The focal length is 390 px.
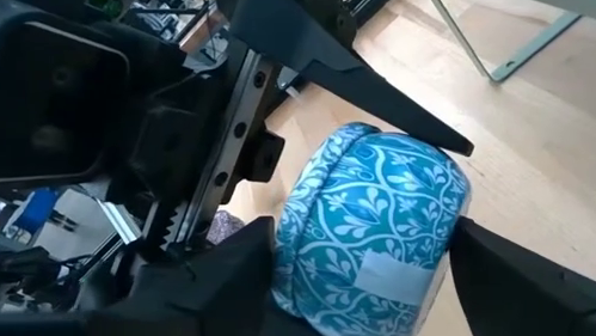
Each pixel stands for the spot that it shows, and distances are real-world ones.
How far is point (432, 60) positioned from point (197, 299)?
376 mm

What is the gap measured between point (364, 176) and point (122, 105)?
8.7 centimetres

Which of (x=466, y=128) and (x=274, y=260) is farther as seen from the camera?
(x=466, y=128)

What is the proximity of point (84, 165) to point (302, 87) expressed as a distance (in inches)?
17.90

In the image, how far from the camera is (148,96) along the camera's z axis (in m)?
0.13

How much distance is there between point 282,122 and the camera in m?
0.55

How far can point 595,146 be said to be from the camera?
8.51 inches

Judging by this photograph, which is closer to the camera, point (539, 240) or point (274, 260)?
point (274, 260)

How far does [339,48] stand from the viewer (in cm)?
11.3

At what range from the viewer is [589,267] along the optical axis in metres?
0.18

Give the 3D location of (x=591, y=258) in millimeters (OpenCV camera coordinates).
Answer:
(151, 47, 186)

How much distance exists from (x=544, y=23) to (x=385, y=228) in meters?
0.31

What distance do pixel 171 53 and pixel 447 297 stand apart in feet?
0.67

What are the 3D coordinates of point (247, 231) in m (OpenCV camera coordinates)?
(-0.012, 0.015, 0.095)

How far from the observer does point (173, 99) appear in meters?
0.14

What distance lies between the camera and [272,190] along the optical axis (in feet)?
1.50

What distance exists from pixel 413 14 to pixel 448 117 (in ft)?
0.67

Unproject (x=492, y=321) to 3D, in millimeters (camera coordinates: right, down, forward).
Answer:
(42, 33, 79)

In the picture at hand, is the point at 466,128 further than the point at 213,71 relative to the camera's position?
Yes

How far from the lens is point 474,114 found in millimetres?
300

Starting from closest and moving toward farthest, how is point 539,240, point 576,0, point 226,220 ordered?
1. point 576,0
2. point 539,240
3. point 226,220

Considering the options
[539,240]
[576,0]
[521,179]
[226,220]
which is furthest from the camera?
[226,220]

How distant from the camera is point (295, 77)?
0.55 metres
